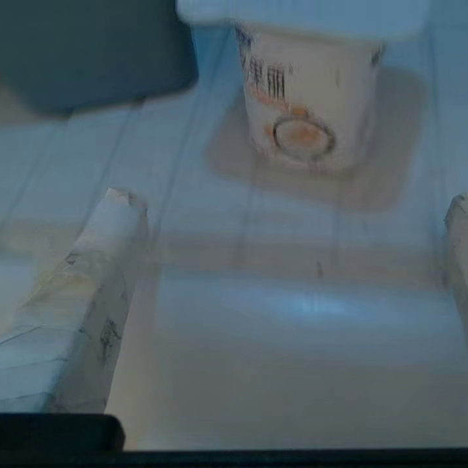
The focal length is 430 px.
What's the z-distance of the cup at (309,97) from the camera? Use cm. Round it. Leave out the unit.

13

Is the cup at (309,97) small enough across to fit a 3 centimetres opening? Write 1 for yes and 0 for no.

0

